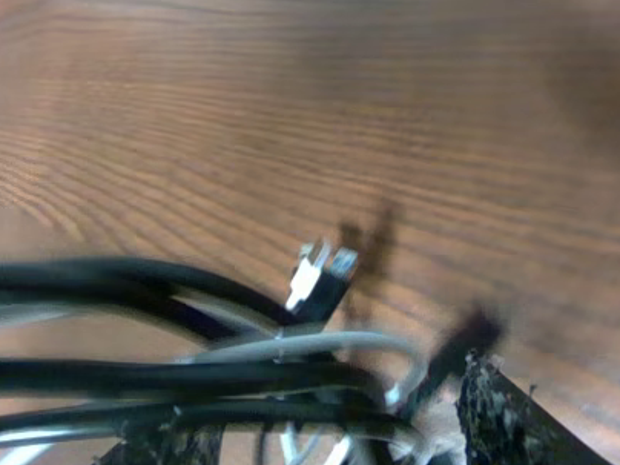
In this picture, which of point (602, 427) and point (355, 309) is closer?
point (602, 427)

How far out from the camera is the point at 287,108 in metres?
0.308

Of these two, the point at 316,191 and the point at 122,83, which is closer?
the point at 316,191

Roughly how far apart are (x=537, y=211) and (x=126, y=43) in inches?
14.97

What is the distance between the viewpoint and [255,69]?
0.332m

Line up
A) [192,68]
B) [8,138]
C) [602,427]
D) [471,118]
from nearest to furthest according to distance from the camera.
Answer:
[602,427] < [471,118] < [192,68] < [8,138]

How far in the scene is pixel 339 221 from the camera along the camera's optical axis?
0.887ft

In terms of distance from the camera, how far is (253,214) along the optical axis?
1.020 feet

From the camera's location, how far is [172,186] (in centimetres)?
36.6

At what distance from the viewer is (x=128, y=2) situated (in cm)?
45.3

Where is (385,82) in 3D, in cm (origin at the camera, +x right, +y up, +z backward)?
(4.1, 8.1, -26.7)

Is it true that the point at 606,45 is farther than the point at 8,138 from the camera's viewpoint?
No

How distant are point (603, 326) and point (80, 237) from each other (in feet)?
1.304

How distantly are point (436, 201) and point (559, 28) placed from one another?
9.3 cm

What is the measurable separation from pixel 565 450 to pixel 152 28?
0.439 meters

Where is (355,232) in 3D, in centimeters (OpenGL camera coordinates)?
(2.4, 0.0, -26.3)

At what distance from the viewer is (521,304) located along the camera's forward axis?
0.677 feet

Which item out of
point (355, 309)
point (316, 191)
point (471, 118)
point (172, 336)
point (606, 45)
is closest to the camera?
point (606, 45)

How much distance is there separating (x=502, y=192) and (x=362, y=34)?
0.416 ft

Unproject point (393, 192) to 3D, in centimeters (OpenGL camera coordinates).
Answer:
(4.3, 2.0, -25.3)

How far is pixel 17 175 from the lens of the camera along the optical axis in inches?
20.98

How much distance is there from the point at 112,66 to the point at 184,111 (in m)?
0.127

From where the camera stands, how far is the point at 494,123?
0.743 ft
